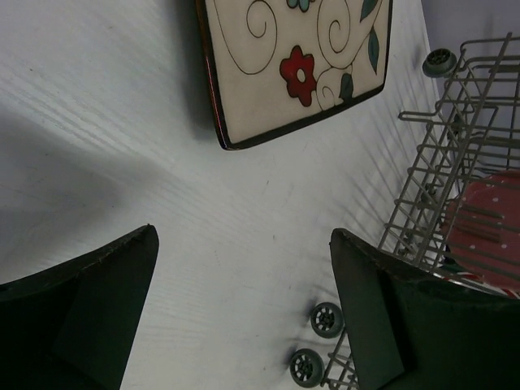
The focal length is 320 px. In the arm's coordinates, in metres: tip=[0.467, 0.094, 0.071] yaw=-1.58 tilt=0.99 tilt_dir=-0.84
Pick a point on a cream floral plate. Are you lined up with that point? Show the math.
Cream floral plate: at (289, 62)
Where the gripper would land if it went straight down: (175, 209)
Error right in the image ~ 0.083 m
Error up in the image ~ 0.084 m
Image right, in the arm's axes = (cos(yaw), sin(yaw)) = (cos(-1.58), sin(-1.58)) = (-0.009, -1.000)
Image up, in the arm's axes = (-sin(yaw), cos(yaw)) = (1.000, -0.009)
Move = error right * image right + error up * image up = 0.083 * (-0.009, -1.000) + 0.084 * (1.000, -0.009) = (0.083, -0.084) m
New position = tip + move = (0.467, 0.094) + (0.083, -0.084) = (0.550, 0.010) m
Distance to move = sqrt(0.083**2 + (-0.084)**2) = 0.118 m
Lined up (within 0.02 m)? 0.118 >= 0.02, so no
